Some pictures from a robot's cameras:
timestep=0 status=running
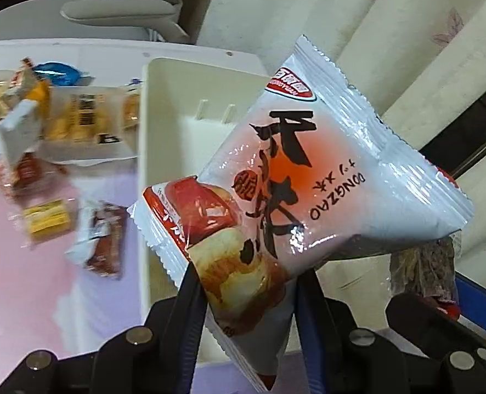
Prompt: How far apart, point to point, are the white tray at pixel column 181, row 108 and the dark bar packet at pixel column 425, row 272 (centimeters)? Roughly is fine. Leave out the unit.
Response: 36

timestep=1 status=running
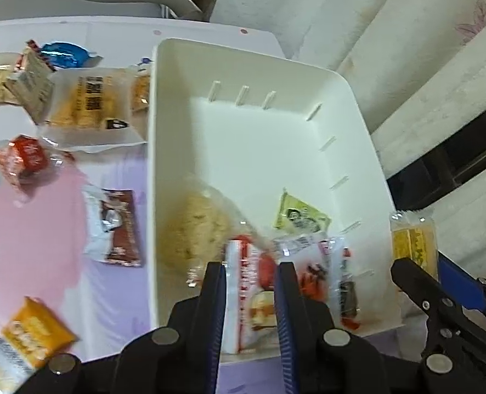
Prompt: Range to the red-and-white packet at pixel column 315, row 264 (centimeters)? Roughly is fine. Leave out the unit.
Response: 27

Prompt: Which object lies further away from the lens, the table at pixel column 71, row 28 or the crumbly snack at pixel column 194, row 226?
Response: table

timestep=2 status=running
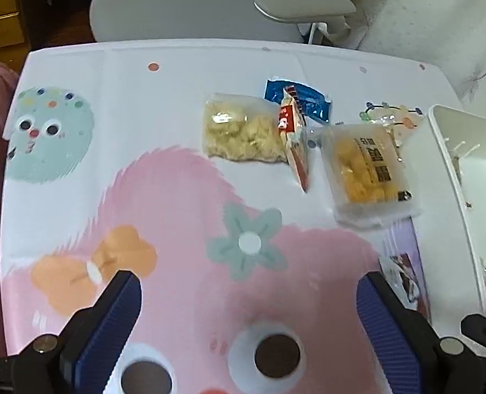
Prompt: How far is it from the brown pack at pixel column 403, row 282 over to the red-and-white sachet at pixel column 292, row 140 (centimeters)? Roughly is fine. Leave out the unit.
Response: 18

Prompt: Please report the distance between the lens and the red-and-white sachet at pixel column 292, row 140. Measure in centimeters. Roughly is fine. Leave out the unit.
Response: 29

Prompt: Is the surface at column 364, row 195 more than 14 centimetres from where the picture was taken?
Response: yep

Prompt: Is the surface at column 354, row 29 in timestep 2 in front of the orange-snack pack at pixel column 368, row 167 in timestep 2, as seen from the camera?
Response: nope

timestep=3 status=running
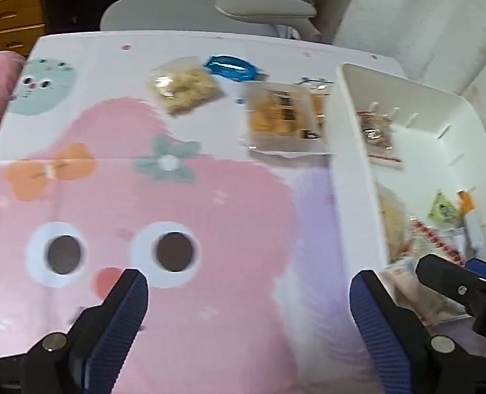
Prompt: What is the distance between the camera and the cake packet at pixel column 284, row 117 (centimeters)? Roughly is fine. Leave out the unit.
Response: 38

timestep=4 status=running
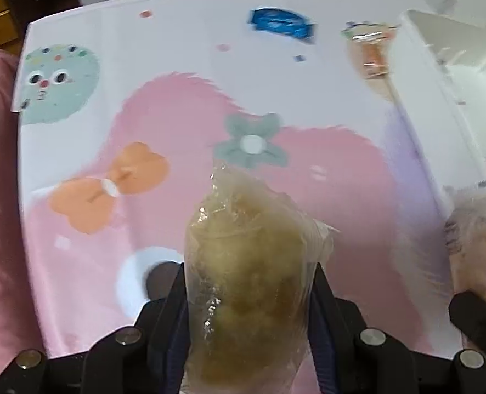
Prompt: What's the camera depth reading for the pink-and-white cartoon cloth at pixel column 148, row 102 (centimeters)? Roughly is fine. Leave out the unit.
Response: 32

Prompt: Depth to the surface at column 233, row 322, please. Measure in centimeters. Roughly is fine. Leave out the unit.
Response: 10

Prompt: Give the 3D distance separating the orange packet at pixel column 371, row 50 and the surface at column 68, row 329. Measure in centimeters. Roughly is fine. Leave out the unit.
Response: 47

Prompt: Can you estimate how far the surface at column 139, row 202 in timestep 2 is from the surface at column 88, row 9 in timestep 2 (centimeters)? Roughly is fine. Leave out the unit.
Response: 144

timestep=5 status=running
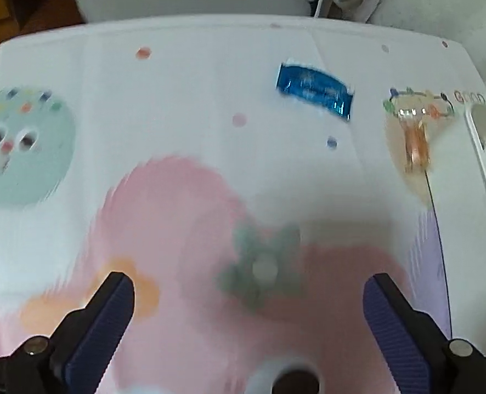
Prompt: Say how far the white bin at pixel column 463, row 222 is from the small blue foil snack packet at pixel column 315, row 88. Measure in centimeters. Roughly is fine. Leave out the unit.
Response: 19

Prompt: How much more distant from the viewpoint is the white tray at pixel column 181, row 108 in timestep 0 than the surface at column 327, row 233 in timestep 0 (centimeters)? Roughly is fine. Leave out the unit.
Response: 32

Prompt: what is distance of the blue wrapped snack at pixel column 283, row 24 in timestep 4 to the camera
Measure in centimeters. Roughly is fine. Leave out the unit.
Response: 37

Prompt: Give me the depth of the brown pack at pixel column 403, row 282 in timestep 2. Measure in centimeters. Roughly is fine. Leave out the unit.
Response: 30

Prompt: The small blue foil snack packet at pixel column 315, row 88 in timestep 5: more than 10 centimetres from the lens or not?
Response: yep

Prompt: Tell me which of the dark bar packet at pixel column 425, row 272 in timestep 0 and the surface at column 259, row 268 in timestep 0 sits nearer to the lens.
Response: surface at column 259, row 268 in timestep 0

